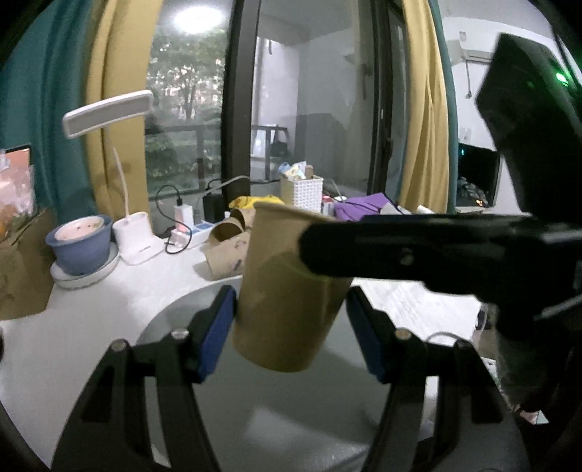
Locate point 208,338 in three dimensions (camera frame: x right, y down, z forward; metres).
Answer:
(-0.032, 0.040, 0.076)

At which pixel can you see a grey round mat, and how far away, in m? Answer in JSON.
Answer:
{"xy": [291, 418], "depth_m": 0.150}

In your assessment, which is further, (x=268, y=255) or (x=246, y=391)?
(x=246, y=391)

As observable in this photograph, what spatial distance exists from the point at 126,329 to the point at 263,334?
25.4 centimetres

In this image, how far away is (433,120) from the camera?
0.885 metres

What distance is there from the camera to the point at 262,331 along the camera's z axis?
96 mm

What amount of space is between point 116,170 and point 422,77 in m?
1.318

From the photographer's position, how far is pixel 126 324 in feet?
0.745

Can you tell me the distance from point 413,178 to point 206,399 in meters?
1.235

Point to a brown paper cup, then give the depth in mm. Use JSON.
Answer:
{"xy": [287, 291], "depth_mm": 92}

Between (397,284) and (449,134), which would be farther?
(449,134)

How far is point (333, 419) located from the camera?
5.79 inches

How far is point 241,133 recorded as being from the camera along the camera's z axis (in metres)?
0.588

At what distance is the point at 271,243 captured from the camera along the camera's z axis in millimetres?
95

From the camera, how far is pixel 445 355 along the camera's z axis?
62mm

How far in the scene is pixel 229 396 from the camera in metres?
0.166

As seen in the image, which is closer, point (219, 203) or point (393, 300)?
point (393, 300)

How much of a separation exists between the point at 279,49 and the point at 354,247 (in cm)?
83.2

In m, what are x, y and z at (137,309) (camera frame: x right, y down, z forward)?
(-0.224, 0.111, 0.259)
